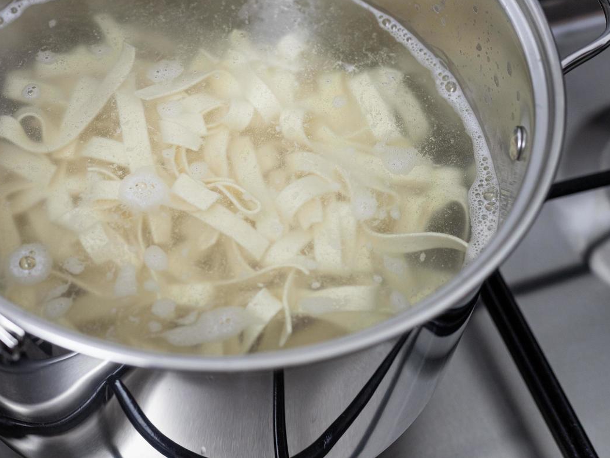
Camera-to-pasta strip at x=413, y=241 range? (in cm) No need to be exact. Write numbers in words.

Forty-seven centimetres

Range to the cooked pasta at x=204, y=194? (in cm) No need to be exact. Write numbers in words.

Forty-seven centimetres

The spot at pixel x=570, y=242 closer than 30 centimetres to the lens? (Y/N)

N

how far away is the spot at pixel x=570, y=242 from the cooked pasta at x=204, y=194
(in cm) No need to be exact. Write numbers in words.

Seventeen centimetres

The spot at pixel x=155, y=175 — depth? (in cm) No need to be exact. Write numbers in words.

Forty-eight centimetres

